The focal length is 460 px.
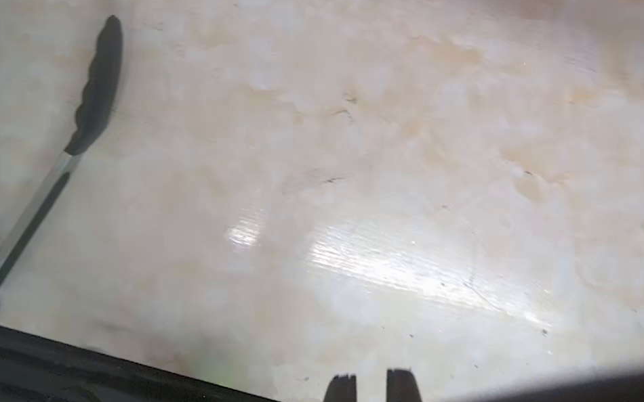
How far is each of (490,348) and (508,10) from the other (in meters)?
0.25

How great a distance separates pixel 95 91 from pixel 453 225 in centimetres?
26.3

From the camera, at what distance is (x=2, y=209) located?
0.37 metres

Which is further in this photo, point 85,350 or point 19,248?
point 85,350

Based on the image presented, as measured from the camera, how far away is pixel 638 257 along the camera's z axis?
0.34 meters

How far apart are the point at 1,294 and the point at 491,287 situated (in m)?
0.38

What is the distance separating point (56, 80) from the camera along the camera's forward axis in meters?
0.34

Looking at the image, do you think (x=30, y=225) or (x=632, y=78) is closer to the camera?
(x=632, y=78)

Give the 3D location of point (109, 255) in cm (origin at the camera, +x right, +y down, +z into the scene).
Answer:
(-16.0, 3.6, 37.3)

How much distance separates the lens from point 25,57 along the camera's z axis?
331mm

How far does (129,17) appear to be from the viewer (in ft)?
1.04

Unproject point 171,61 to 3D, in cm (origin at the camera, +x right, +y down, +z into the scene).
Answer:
(-10.4, -9.4, 32.4)

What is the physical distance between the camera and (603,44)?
294 mm

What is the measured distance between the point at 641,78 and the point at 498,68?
104 mm

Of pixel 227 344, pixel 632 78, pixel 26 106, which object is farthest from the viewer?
pixel 227 344

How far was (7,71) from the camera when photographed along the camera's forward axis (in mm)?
335

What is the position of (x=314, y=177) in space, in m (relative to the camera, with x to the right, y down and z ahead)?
(-0.004, -0.018, 0.341)

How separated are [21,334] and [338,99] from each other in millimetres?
309

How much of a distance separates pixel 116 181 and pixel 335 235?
16.6cm

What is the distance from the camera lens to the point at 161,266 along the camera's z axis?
14.67 inches

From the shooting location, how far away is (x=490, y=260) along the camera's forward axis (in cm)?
34.9

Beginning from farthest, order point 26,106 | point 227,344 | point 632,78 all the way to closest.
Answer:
point 227,344 → point 26,106 → point 632,78

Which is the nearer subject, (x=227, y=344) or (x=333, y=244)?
(x=333, y=244)
